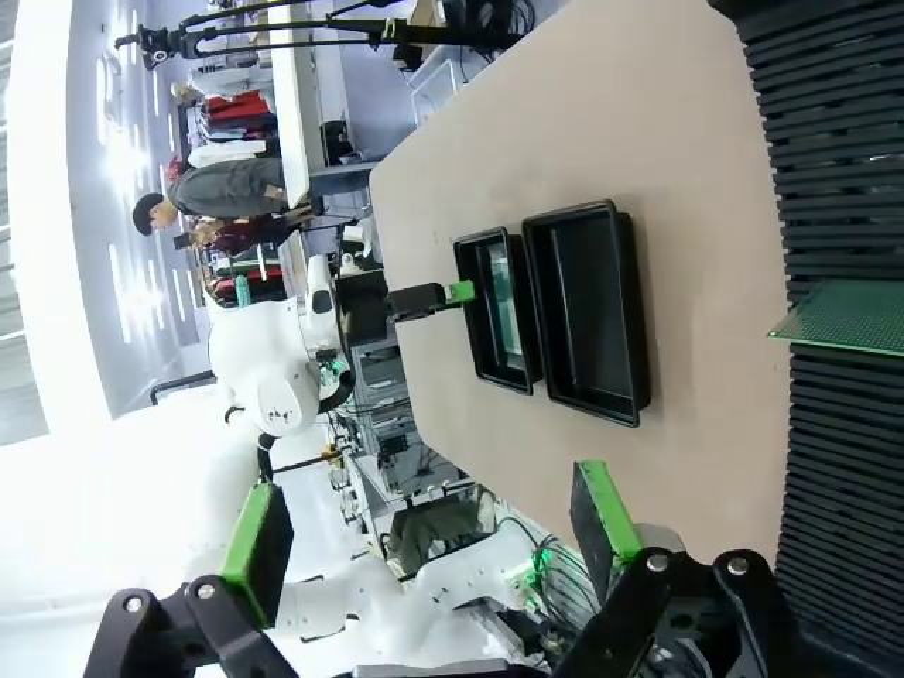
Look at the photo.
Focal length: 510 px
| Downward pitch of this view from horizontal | 22° |
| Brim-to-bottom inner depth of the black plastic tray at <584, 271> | 3 cm |
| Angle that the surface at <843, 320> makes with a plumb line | 12° |
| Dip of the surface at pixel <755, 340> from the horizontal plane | 0° |
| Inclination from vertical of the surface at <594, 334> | 88° |
